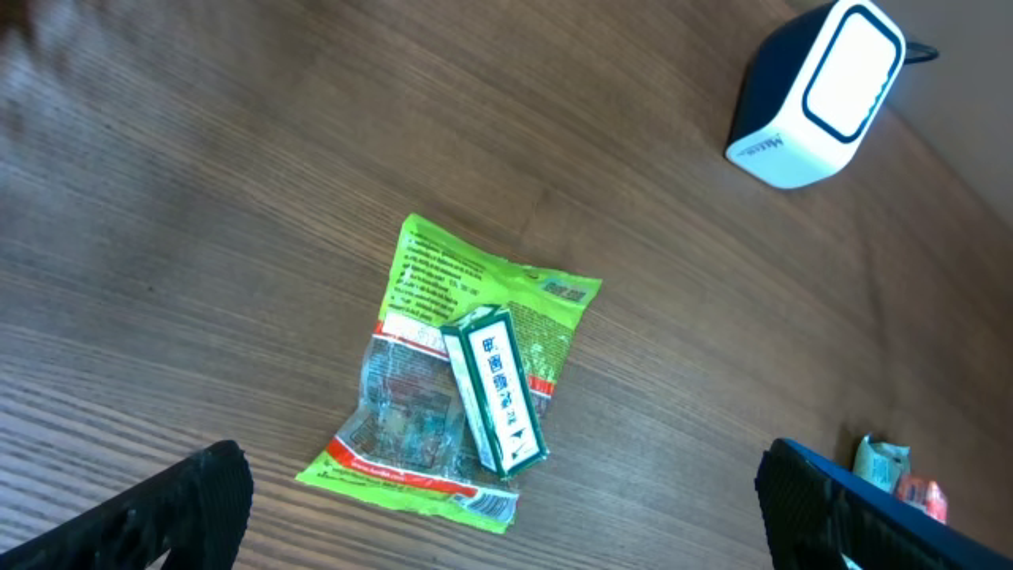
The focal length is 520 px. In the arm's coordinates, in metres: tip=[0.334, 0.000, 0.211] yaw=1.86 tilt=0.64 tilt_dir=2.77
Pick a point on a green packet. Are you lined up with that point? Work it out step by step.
Green packet: pixel (399, 459)
Spot straight below the gripper: (344, 354)
Offset right in the image ≈ 0.027 m
Offset up in the image ≈ -0.056 m
Image right, in the arm's axes = (cos(yaw), sin(yaw)) = (cos(1.86), sin(1.86)) = (-0.285, 0.958)
Image up, in the arm's axes = (-sin(yaw), cos(yaw)) = (-0.958, -0.285)
Move = offset right × image right + offset up × image up = 0.027 × (-0.285, 0.958) + (-0.056) × (-0.958, -0.285) = (0.046, 0.042) m
Target = tip + move = (0.334, 0.000) + (0.046, 0.042) = (0.380, 0.042) m
Distance to move = √(0.046² + 0.042²) = 0.062 m
Lined up (within 0.02 m)? 0.062 ≥ 0.02, so no
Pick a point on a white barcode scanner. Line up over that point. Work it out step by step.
White barcode scanner: pixel (828, 62)
Spot straight below the gripper: (344, 354)
Offset right in the image ≈ 0.325 m
Offset up in the image ≈ 0.209 m
Image right, in the arm's axes = (cos(yaw), sin(yaw)) = (cos(1.86), sin(1.86)) = (-0.285, 0.958)
Image up, in the arm's axes = (-sin(yaw), cos(yaw)) = (-0.958, -0.285)
Move = offset right × image right + offset up × image up = 0.325 × (-0.285, 0.958) + 0.209 × (-0.958, -0.285) = (-0.293, 0.252) m
Target = tip + move = (0.334, 0.000) + (-0.293, 0.252) = (0.041, 0.252) m
Distance to move = √((-0.293)² + 0.252²) = 0.386 m
Lined up already (within 0.02 m)? 0.386 ≥ 0.02, so no
